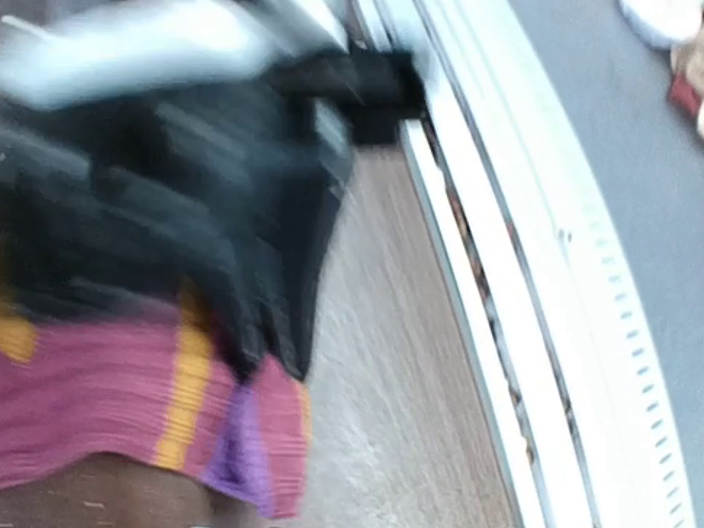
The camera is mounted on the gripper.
The surface at (367,213) nearer to the lens than the surface at (366,96)?
No
i need the depth for the surface at (508,2)
12.6 in
Okay, the surface at (309,87) versus the surface at (524,496): which one's closer to the camera?
The surface at (309,87)
